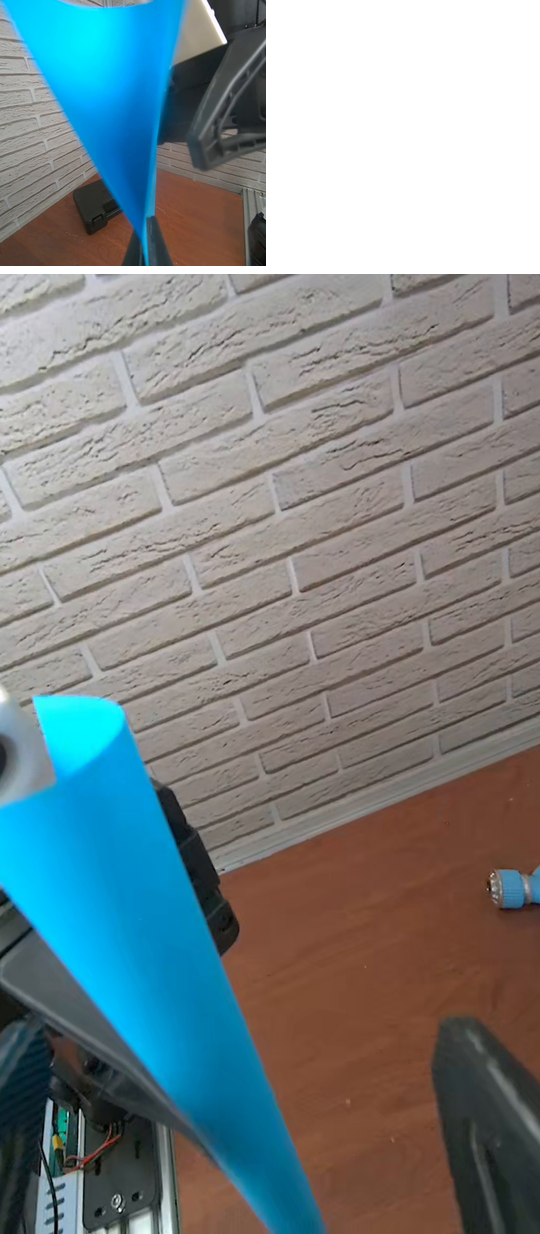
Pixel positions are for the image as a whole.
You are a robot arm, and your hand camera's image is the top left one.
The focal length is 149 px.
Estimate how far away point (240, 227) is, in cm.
53.8
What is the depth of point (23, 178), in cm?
55.8
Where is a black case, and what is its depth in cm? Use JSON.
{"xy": [94, 207], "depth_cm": 53.8}
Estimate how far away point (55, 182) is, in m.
0.659
